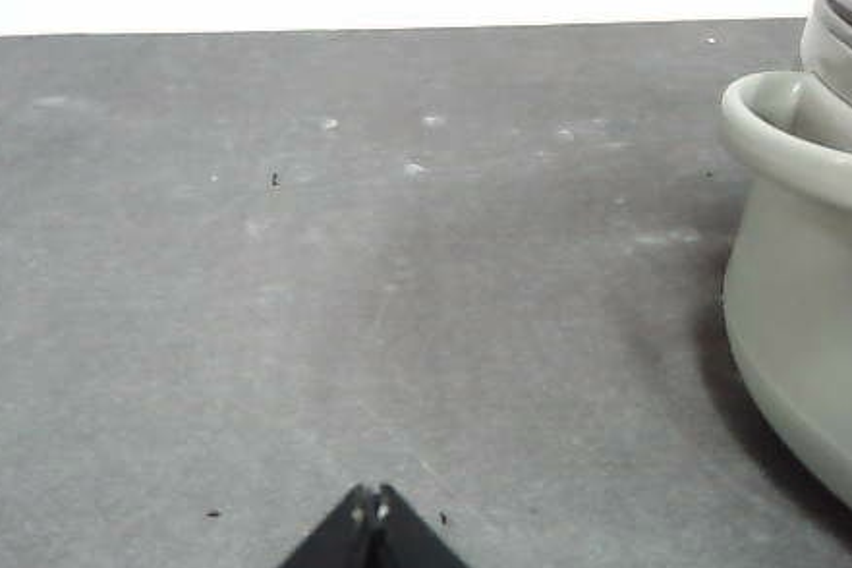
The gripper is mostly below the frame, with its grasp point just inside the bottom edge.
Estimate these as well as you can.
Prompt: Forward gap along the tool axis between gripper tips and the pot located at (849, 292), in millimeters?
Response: About 115 mm.

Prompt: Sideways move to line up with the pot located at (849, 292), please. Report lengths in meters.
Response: 0.124 m to the right, approximately.

